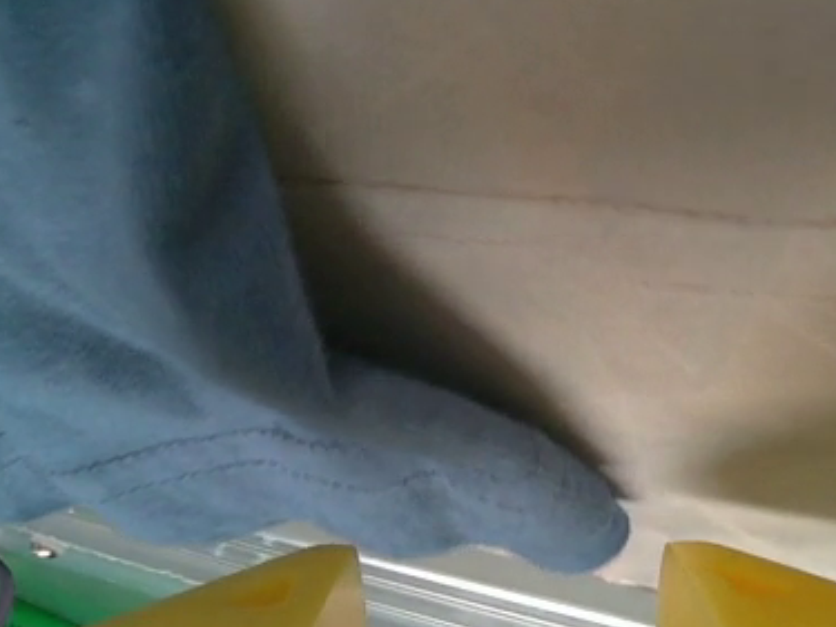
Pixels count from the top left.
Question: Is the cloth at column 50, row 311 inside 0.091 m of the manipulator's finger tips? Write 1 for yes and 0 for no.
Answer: 1

